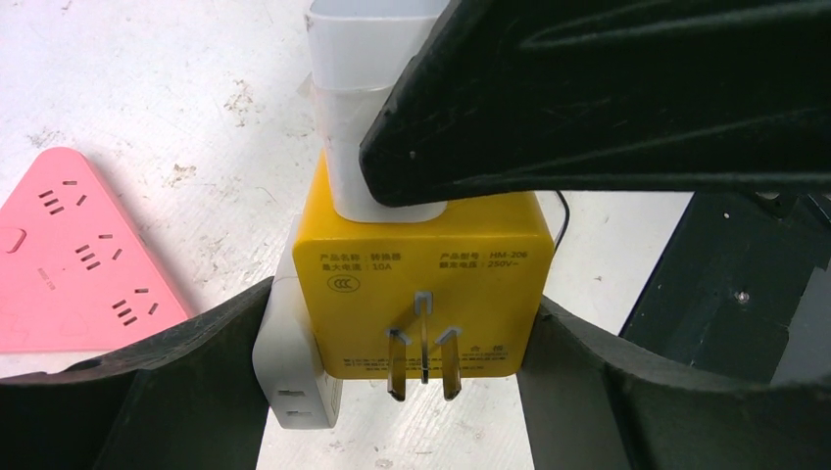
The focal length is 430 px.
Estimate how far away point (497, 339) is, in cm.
11.4
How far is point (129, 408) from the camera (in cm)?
6.7
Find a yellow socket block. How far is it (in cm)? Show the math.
Location: (471, 257)
Edges: (295, 262), (539, 302)
Span in the image = √((539 − 295)² + (302 − 262)²) = 247 px
Actual span ≈ 6.0 cm
Depth = focal length × actual span ÷ span in the image = 430 × 6.0 ÷ 247 = 10.4 cm
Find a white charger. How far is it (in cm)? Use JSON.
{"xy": [301, 389], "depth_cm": 11.6}
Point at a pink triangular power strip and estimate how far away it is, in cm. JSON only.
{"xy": [90, 298], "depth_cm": 25.6}
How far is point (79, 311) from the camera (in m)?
0.25
